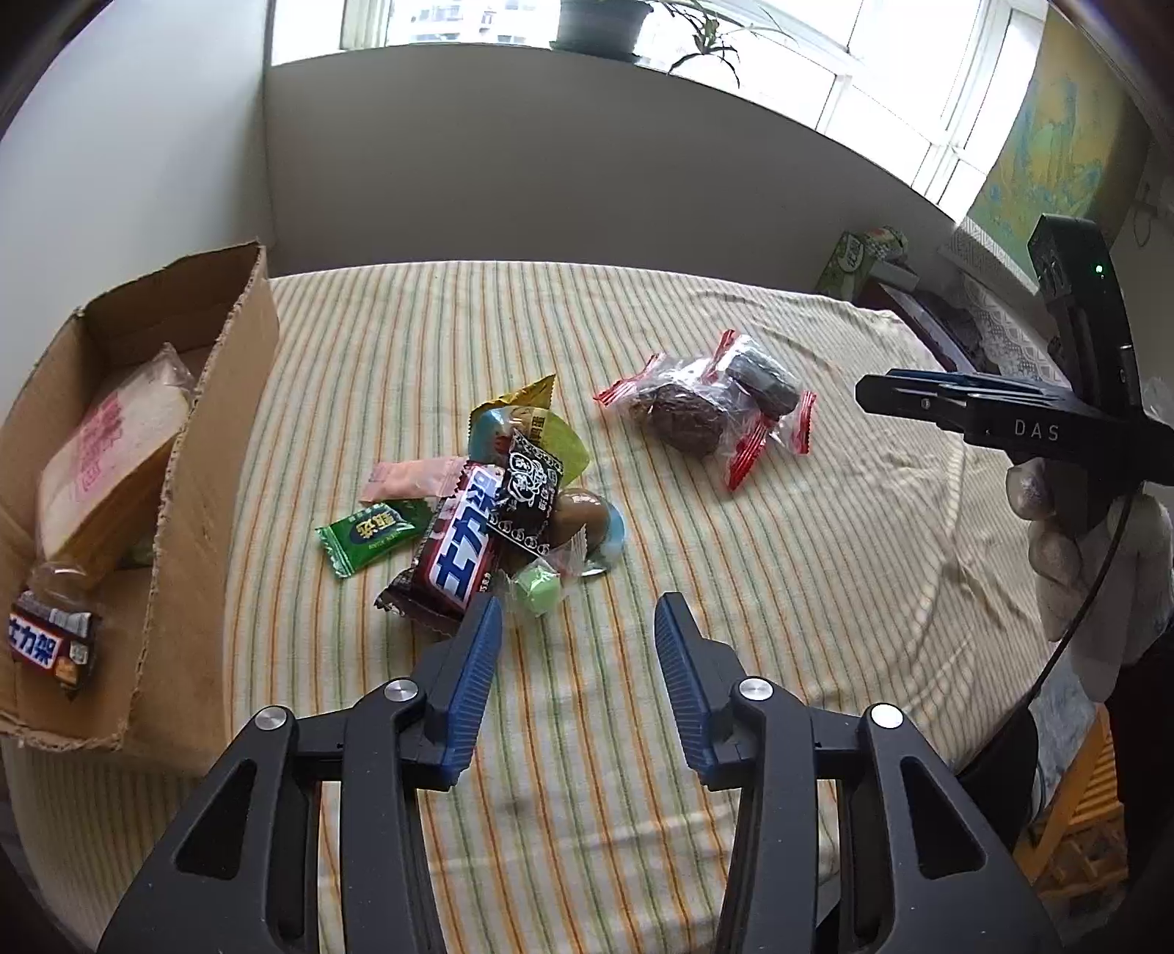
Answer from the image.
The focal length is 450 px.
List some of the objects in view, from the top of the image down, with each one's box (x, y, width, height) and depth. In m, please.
1. cardboard box: [814, 226, 102, 76]; 0.735 m
2. yellow snack packet: [468, 375, 123, 110]; 0.190 m
3. black snack packet: [489, 431, 74, 125]; 0.159 m
4. pink candy wrapper: [359, 456, 106, 48]; 0.170 m
5. brown packaged egg: [545, 488, 65, 65]; 0.174 m
6. green candy wrapper: [315, 500, 117, 78]; 0.159 m
7. green candy wrapper: [513, 558, 50, 59]; 0.151 m

